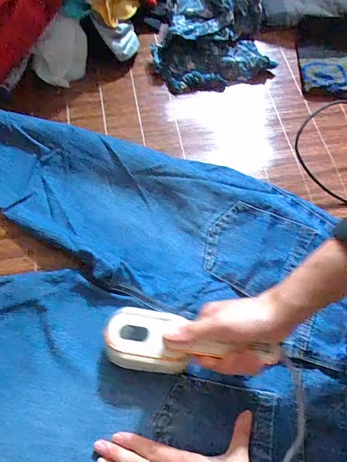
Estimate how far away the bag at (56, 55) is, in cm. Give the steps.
Opposite edges: (59, 13), (59, 87)
Physical size ~ 12.7 cm
Size in pixels = 87 - 13 = 74 px
Focal length ~ 340 px
Depth = focal length * physical size / size in pixels = 340 * 12.7 / 74 = 58.4 cm
